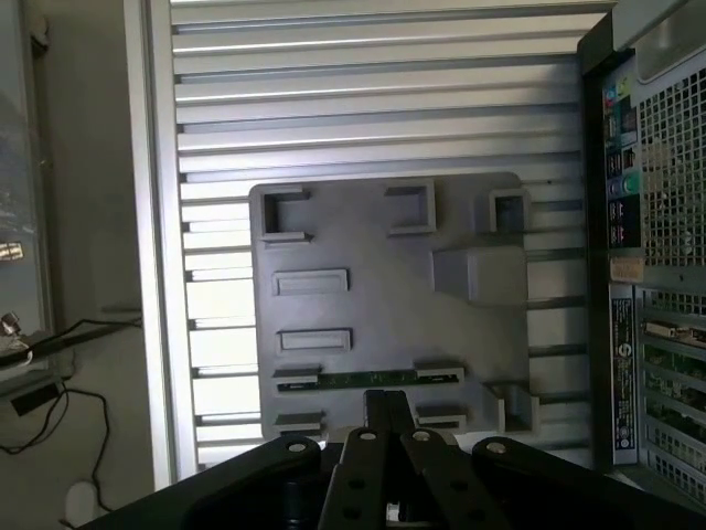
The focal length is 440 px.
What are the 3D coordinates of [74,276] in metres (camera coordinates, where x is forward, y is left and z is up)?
(1.192, 0.770, -0.018)

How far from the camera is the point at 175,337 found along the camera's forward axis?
354 mm

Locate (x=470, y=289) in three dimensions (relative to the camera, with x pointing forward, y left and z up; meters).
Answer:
(0.212, -0.058, -0.010)

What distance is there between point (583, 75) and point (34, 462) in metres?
1.59

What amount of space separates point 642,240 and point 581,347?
10.4 cm

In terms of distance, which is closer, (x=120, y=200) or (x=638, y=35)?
(x=638, y=35)

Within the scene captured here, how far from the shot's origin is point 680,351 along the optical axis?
28.8 cm

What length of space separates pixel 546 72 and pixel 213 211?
0.29 metres

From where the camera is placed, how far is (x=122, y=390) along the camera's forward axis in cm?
122.9

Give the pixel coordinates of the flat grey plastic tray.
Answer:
[363,253]

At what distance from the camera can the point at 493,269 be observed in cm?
20.9

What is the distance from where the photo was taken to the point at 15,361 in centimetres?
41.8

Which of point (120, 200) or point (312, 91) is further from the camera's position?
point (120, 200)

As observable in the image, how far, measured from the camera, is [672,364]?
29.6cm

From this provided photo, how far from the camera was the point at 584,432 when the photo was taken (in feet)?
1.17

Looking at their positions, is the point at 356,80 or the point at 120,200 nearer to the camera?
the point at 356,80

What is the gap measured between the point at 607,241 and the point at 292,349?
258 millimetres

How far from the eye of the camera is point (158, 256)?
35.4cm
